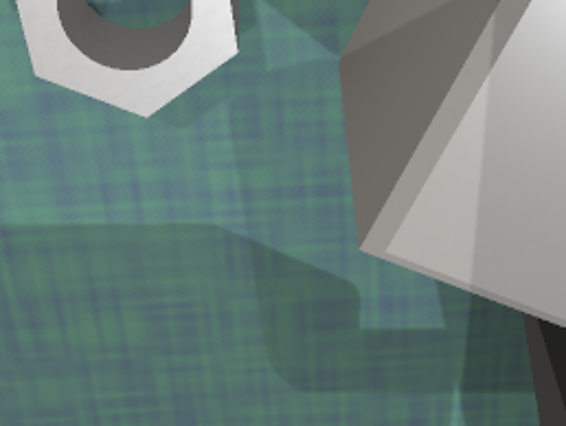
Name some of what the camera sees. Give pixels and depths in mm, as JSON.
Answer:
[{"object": "nut", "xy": [102, 42], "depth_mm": 116}]

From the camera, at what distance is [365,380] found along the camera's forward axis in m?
0.14

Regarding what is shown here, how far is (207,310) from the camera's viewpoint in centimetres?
14.0

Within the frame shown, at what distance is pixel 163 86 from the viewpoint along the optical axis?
11.4cm

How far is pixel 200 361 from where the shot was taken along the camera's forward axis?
0.470 ft

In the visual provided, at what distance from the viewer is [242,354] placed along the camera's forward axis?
143 mm

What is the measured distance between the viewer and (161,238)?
0.441 feet
